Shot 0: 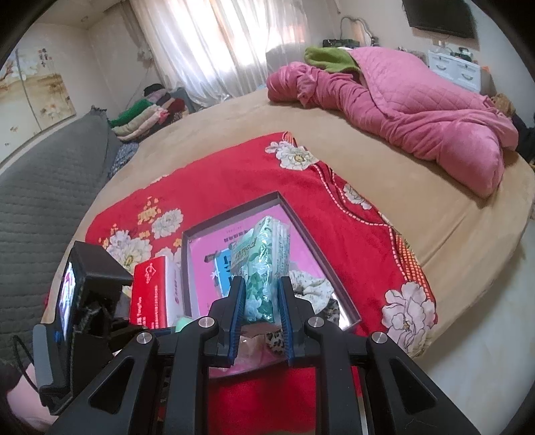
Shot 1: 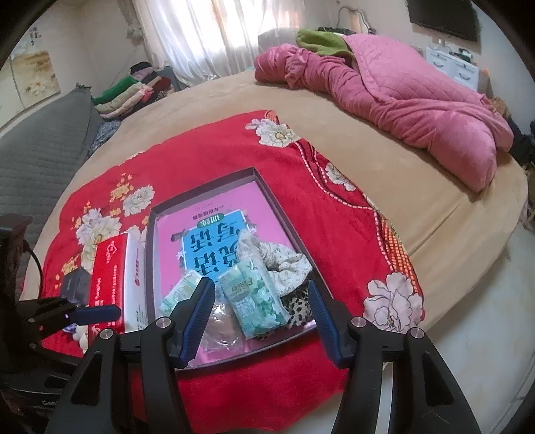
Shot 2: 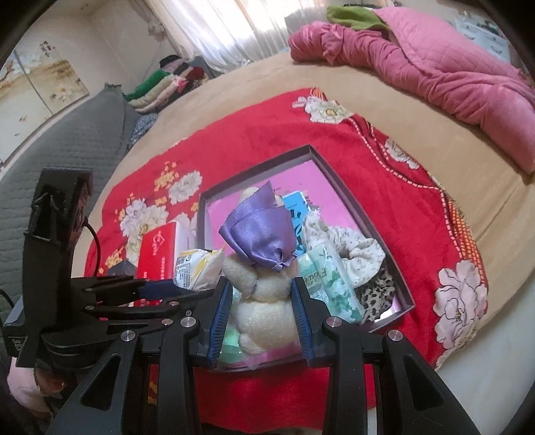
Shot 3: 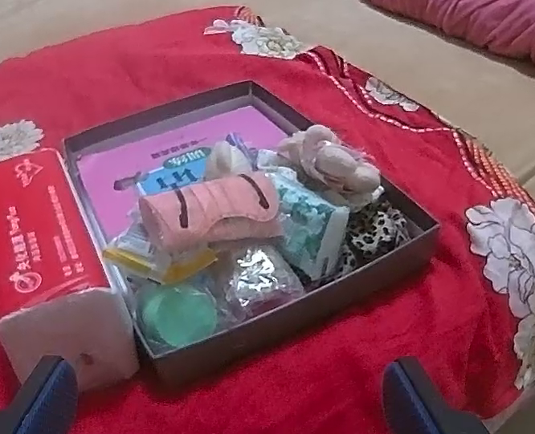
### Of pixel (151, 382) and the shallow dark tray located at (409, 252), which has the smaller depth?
pixel (151, 382)

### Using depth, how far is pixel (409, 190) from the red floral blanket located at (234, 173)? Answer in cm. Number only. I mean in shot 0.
44.8

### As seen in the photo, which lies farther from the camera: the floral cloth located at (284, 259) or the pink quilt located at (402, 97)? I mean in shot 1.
pink quilt

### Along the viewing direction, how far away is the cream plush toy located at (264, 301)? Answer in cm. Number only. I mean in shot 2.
11.2

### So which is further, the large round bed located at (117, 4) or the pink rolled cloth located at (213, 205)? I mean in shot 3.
large round bed

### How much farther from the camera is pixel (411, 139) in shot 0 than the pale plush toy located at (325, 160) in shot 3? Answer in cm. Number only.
5.4

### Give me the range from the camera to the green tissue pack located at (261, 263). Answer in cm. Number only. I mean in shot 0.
12.1

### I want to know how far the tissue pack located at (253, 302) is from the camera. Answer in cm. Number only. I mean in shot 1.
18.9

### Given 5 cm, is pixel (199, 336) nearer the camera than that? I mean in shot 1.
no

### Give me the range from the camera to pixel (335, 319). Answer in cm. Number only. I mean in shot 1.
8.1

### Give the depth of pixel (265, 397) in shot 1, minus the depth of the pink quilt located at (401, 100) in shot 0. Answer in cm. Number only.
-26.0

